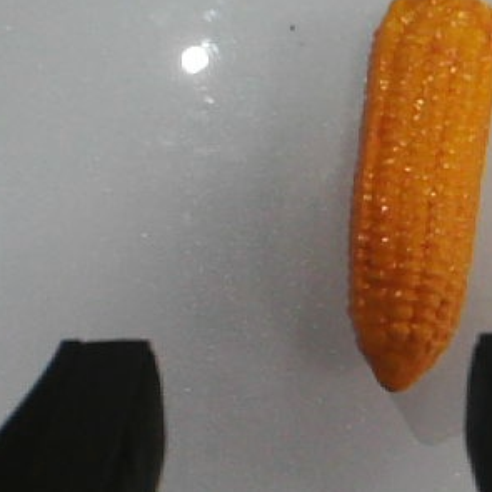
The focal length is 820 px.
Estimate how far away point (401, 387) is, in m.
0.259
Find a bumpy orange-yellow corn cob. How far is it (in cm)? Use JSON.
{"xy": [439, 40], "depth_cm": 27.3}
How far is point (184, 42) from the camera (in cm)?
33.9
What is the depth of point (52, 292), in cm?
31.0
